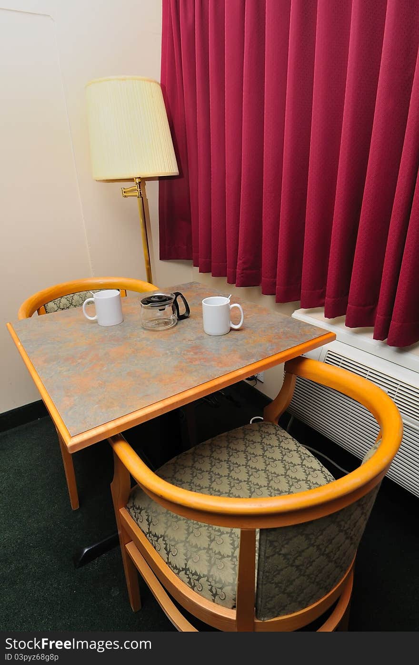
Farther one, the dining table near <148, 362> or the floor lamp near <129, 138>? I think the floor lamp.
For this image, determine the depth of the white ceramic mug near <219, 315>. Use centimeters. Estimated at 124.6 cm.
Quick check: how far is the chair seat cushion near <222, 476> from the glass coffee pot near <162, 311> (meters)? roughly 0.534 m
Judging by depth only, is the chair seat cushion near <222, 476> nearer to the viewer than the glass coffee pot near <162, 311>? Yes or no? Yes
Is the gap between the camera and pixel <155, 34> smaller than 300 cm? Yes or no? Yes
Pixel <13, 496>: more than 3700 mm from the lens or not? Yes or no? No
